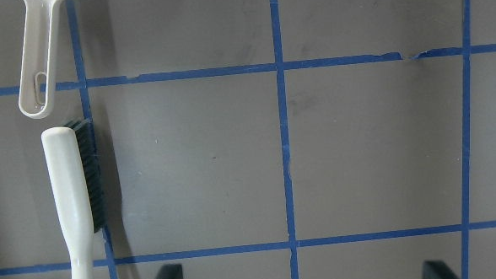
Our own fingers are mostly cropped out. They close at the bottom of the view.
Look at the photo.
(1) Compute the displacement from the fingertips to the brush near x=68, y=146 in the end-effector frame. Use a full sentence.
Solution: In the tool frame, the brush is offset from the fingertips by 0.240 metres to the left, 0.014 metres up and 0.278 metres forward.
